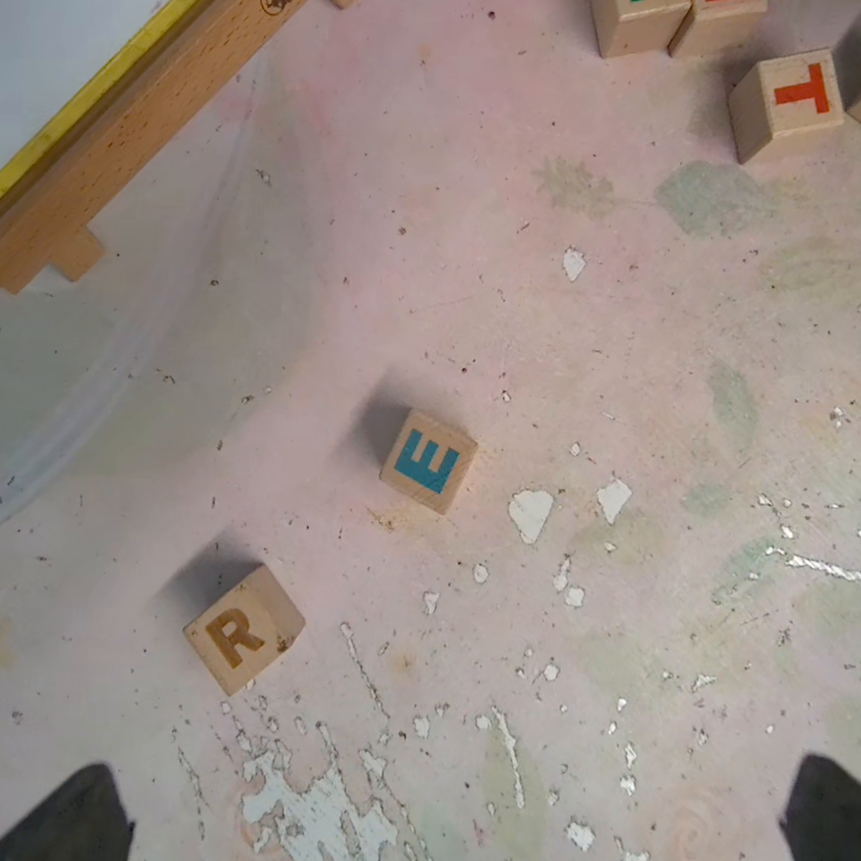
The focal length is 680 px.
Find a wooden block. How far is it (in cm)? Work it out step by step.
Pixel: (243, 633)
Endpoints: (220, 599), (273, 662)
Size in pixels = √((273 − 220)² + (662 − 599)²) = 82 px
Physical size ≈ 2.9 cm
Depth = focal length × physical size / size in pixels = 680 × 2.9 / 82 = 24.0 cm
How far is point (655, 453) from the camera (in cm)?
28.4
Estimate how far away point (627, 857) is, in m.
0.280
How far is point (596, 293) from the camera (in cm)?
28.5
